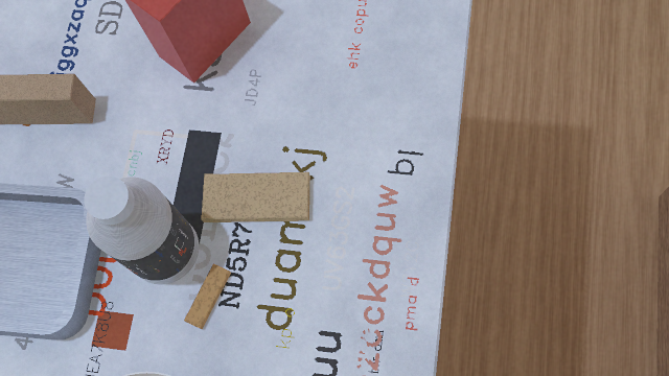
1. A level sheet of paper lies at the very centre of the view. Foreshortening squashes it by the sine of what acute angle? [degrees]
70°
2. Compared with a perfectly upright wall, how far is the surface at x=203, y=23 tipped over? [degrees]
0°
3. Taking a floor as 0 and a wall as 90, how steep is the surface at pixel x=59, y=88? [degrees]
0°
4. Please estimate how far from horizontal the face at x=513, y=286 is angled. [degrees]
0°
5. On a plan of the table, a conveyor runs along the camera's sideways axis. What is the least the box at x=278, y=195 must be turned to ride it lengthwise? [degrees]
1°
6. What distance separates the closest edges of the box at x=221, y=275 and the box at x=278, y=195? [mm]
36 mm
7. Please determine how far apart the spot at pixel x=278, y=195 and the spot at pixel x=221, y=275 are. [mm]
78 mm
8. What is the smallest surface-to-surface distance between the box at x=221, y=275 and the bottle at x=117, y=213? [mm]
16 mm
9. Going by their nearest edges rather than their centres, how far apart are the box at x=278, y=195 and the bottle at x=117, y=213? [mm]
10 mm
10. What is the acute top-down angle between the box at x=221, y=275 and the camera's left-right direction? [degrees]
65°
